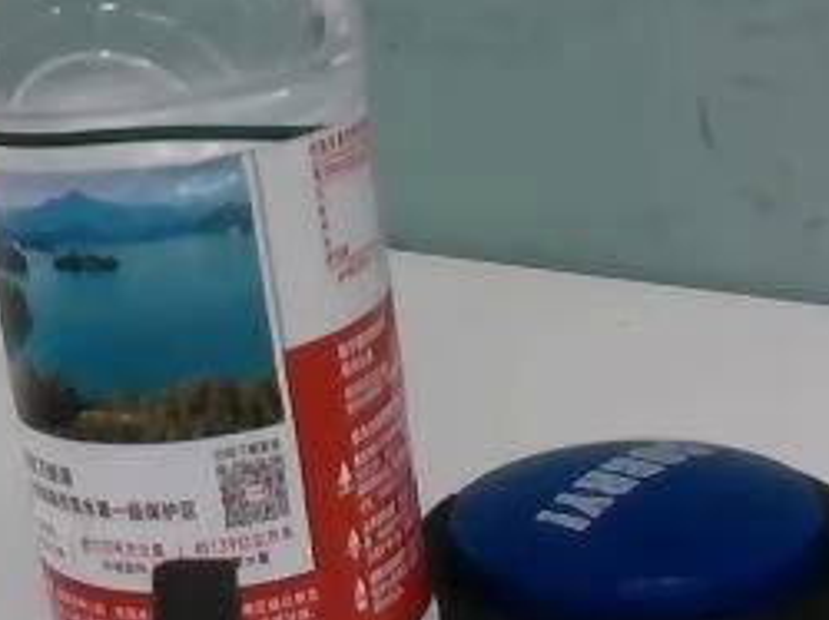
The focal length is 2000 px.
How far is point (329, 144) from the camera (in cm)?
29.3
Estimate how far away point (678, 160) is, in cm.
58.2
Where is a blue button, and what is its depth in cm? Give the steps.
Position in the image: (611, 532)
Edge pixels: (452, 535), (820, 535)
Size in the image = 820 − 452 = 368 px
Physical size ≈ 6.2 cm
Depth = focal length × physical size ÷ size in the image = 2000 × 6.2 ÷ 368 = 33.7 cm
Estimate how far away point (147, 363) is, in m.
0.292
